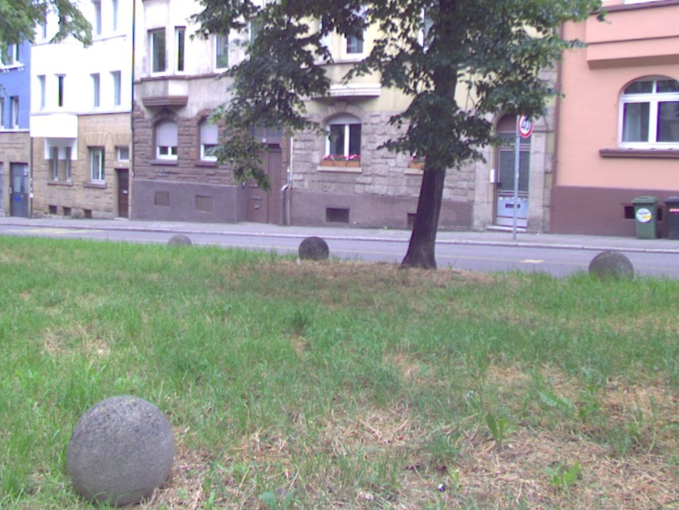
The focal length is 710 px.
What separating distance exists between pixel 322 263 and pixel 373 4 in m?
2.61

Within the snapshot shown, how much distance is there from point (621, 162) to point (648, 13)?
3309 mm

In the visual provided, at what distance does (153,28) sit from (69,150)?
8095 mm

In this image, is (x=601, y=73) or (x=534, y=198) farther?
(x=534, y=198)

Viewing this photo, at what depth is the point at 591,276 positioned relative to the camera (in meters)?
6.34

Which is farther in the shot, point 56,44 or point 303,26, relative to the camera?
point 56,44

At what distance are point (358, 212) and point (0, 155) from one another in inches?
906

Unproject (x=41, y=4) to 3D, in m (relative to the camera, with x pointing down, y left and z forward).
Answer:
(-3.98, 4.90, 11.05)

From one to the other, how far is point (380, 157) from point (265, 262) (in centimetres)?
1414

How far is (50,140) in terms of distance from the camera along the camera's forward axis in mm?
32339

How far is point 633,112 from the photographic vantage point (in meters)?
16.8

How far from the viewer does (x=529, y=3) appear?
6.44m

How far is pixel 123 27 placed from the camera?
27957mm

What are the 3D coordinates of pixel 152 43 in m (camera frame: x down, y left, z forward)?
(-7.83, 7.13, 26.13)

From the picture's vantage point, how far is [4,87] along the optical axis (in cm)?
3423

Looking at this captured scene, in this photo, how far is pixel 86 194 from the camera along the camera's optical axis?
3030 cm

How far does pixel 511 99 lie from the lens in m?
16.5

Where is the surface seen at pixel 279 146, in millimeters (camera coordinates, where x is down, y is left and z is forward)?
(-3488, 1991, 23226)

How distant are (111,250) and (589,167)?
13.0 meters

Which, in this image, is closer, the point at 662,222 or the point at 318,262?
the point at 318,262

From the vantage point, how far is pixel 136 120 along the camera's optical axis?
91.5 feet

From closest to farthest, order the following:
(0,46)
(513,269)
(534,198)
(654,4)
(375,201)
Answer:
(513,269) → (654,4) → (534,198) → (375,201) → (0,46)

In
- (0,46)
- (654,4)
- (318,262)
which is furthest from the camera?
(0,46)
